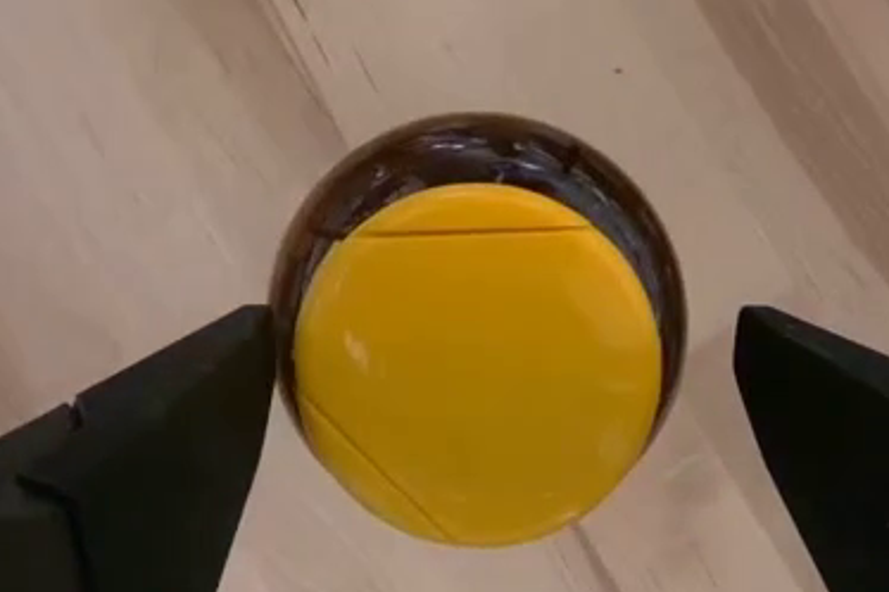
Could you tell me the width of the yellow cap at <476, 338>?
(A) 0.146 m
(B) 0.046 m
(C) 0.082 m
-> B
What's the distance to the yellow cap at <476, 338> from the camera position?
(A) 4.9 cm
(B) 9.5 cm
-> B
